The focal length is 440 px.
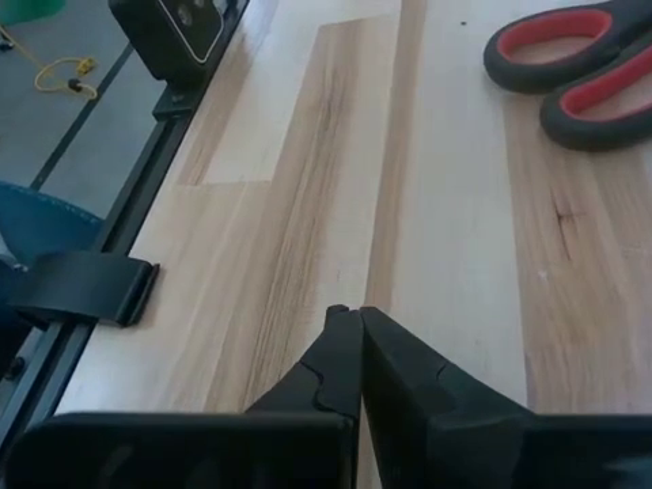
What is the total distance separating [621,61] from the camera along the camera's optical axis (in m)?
0.157

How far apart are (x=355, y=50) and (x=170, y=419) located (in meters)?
0.211

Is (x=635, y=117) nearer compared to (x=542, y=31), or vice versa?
(x=635, y=117)

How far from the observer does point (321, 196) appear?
6.45 inches

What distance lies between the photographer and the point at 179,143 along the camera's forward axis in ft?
0.681

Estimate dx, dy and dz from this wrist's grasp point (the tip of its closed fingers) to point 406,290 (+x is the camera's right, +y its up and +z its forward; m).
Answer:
(0.016, 0.005, 0.023)

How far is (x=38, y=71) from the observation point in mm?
2267

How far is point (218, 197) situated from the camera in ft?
0.582

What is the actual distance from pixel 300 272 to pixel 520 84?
109 mm

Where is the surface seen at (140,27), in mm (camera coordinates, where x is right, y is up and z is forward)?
(-86, 101, 202)

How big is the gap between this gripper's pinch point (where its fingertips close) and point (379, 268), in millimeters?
33

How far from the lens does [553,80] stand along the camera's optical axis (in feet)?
0.533

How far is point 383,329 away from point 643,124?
0.376ft

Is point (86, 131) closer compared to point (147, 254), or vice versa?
point (147, 254)

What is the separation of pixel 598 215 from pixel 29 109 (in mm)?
2523

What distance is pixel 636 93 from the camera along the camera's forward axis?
0.509ft

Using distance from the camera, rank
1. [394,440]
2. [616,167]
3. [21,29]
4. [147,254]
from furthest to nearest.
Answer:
[21,29] → [147,254] → [616,167] → [394,440]

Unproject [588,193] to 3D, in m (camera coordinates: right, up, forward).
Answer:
(0.081, 0.016, 0.137)

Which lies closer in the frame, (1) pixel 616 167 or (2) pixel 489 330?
(2) pixel 489 330

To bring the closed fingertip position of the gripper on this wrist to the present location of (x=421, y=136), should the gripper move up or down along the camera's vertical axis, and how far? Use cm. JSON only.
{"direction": "up", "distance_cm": 6.0}

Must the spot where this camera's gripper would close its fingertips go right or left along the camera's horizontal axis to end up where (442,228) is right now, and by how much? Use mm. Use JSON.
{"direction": "right", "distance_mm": 29}

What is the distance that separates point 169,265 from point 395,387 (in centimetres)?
11.5

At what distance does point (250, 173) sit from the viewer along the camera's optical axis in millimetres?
181

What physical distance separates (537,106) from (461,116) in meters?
0.027

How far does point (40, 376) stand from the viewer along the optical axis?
149 mm

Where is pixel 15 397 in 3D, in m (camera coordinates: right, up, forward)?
(-0.105, -0.052, 0.145)

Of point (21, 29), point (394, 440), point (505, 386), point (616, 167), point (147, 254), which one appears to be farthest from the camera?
point (21, 29)
